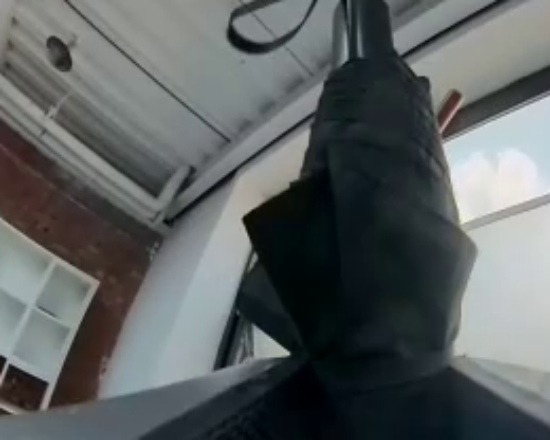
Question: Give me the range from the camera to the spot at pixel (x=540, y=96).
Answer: roughly 0.88 m

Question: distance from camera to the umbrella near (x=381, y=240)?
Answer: roughly 0.08 m

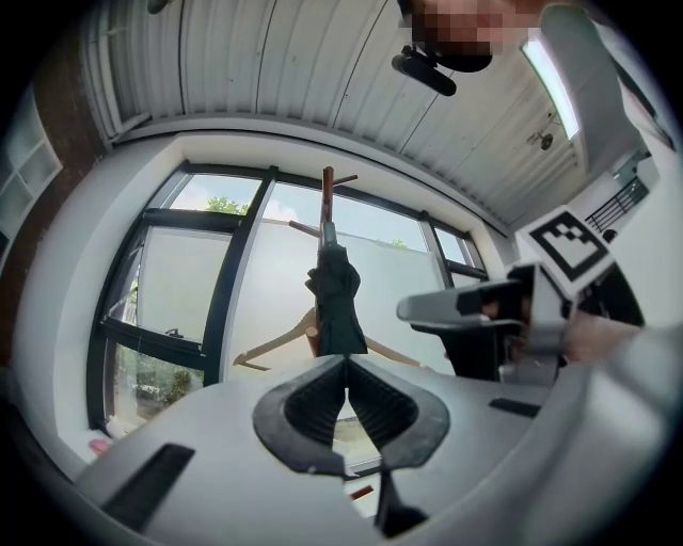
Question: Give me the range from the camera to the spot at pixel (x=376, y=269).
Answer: roughly 1.21 m

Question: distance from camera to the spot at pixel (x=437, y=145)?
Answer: roughly 1.25 m

